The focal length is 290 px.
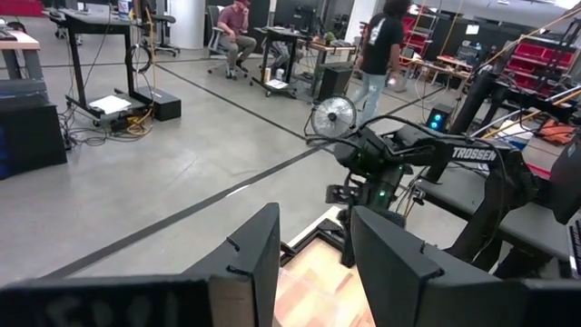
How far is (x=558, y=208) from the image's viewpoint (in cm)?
85.3

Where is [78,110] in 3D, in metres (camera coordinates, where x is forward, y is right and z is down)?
(3.183, -2.347, -0.609)

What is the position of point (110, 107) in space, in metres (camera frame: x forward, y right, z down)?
(3.012, -1.888, -0.603)

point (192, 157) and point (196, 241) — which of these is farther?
point (192, 157)

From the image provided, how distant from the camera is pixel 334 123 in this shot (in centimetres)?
363.5

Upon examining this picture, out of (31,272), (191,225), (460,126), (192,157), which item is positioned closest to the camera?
(460,126)

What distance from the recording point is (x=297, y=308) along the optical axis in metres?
0.695

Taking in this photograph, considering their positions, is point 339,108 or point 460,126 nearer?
point 460,126

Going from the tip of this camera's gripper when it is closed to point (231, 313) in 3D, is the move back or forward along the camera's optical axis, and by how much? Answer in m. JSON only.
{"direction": "back", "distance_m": 0.063}

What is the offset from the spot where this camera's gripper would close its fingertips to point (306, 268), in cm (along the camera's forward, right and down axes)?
(69.5, 2.6, 26.1)

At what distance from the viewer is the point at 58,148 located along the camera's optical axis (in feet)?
7.584

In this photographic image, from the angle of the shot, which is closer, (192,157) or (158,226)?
(158,226)

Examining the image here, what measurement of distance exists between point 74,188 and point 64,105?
4.598 ft

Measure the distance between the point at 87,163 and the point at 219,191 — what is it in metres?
1.134

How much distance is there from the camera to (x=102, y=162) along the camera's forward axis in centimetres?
251.7

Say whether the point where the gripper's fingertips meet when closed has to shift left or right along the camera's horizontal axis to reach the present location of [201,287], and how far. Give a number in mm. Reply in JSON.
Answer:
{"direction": "left", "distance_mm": 21}

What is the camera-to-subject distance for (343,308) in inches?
28.29

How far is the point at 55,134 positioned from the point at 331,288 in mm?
2505

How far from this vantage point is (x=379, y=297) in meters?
0.081

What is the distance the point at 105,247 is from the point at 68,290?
84.24 inches

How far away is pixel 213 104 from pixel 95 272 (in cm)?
293.2

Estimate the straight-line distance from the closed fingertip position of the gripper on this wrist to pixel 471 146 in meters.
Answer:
0.512

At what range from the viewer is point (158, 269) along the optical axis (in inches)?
68.31

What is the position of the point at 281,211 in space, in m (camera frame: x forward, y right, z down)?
(2.453, -0.094, 0.375)

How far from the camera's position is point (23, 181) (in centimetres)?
213.2

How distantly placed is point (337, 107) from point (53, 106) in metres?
2.736

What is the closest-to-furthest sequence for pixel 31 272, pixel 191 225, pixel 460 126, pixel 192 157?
pixel 460 126, pixel 31 272, pixel 191 225, pixel 192 157
